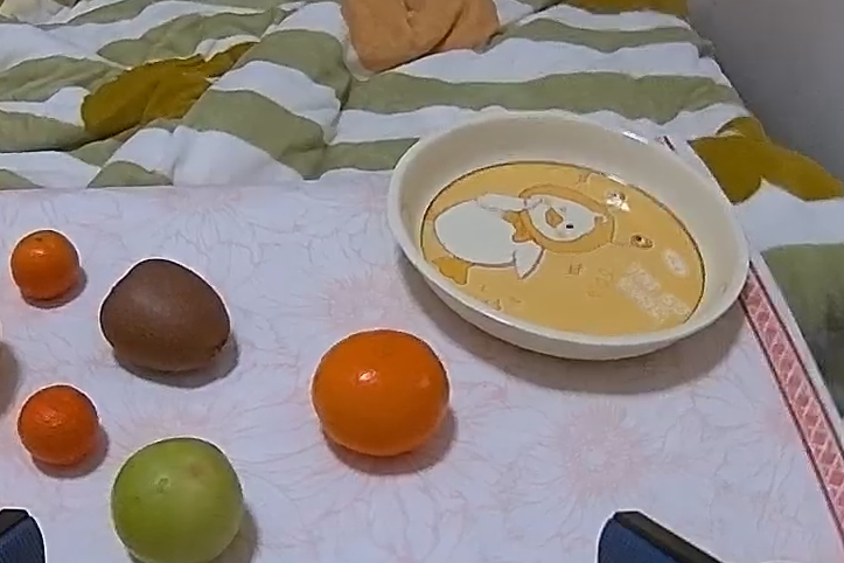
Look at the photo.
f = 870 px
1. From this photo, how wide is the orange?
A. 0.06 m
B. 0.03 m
A
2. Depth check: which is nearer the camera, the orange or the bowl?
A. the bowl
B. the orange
B
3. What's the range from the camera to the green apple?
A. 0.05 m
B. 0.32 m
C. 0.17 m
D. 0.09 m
B
